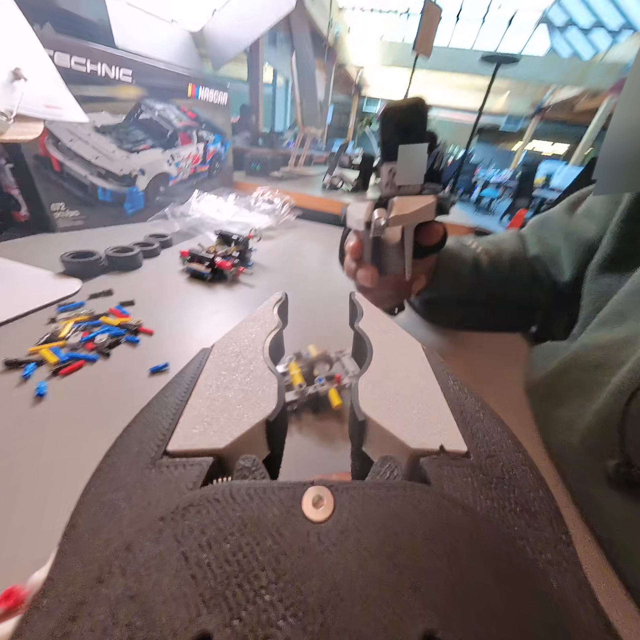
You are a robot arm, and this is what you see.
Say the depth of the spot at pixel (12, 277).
31.7 centimetres.
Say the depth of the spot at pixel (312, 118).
114.7 centimetres.
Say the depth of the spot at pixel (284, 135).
111.3 centimetres.
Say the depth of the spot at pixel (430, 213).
18.8 centimetres.
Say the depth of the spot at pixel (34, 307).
27.8 centimetres.
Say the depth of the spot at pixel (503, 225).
315.3 centimetres.
